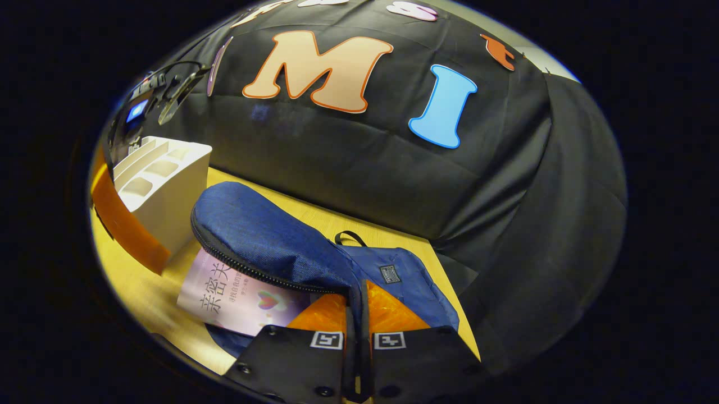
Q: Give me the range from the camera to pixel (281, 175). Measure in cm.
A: 50.4 cm
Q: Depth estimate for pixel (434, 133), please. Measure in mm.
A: 439 mm
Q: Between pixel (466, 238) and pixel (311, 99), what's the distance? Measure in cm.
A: 74.7 cm
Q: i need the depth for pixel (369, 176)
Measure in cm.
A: 50.3 cm
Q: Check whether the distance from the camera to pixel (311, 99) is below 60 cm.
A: yep
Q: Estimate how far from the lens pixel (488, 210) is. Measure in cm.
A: 54.6 cm
